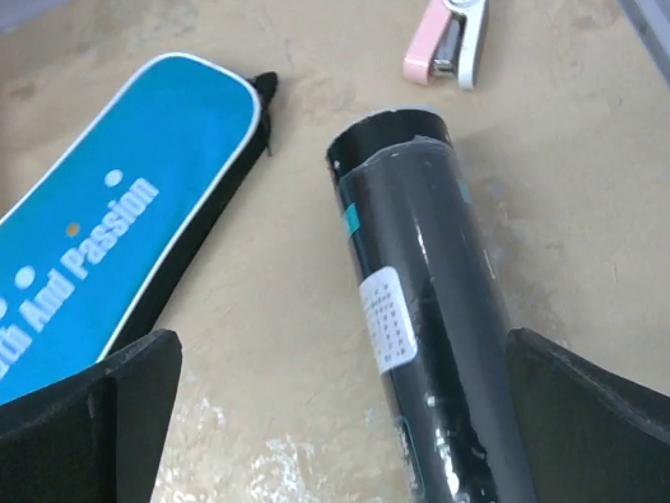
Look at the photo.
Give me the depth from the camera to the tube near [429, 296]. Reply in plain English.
The tube near [429, 296] has a depth from the camera of 24.0 cm.
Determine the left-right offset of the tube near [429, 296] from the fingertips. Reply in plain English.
Compared with the fingertips, the tube near [429, 296] sits off to the side by 3.7 cm right.
